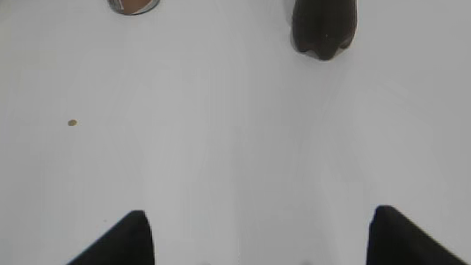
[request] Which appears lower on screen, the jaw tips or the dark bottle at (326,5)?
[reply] The jaw tips are lower in the shot.
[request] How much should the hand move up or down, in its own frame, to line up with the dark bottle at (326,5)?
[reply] Move the gripper 36 mm up.
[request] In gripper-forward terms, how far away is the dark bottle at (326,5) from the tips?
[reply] Close to 268 mm.
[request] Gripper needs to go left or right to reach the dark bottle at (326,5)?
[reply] The dark bottle at (326,5)? right.
